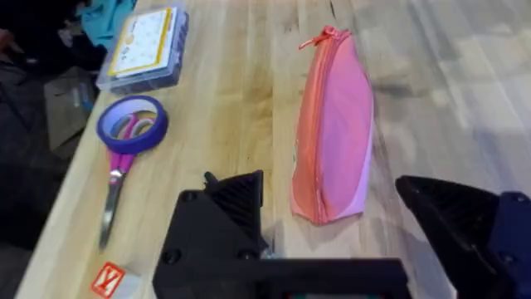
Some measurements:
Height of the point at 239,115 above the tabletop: 0.000 m
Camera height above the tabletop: 0.324 m
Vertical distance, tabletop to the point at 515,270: 0.230 m
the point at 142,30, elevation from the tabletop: 0.038 m
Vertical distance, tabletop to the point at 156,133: 0.017 m
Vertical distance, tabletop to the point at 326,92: 0.084 m
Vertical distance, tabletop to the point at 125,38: 0.037 m
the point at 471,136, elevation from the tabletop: 0.000 m
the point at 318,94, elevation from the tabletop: 0.092 m
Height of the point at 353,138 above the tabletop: 0.068 m
